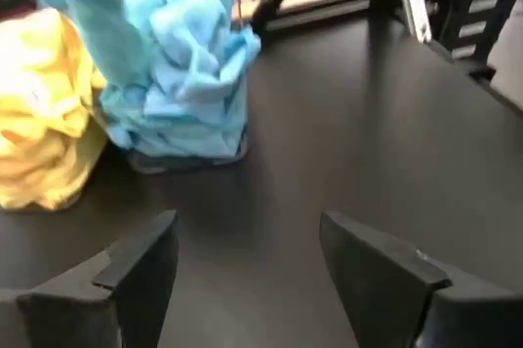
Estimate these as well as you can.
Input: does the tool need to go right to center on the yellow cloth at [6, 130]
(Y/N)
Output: N
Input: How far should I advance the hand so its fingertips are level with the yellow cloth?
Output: 19.0 cm
